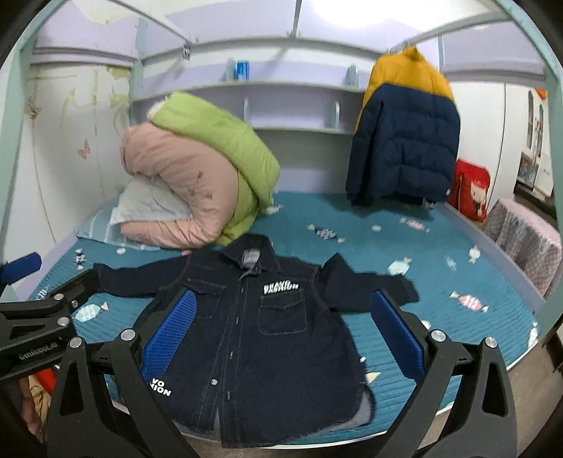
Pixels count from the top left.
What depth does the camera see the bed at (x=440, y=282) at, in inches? 23.3 inches or so.
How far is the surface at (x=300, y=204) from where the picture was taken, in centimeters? Estimated at 111.3 centimeters.
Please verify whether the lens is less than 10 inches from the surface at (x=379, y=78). No.
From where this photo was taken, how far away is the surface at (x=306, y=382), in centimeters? I'd say 35.0 centimeters.
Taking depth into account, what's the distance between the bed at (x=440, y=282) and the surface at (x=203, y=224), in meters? Around 0.834 meters.
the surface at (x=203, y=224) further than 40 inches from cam No.
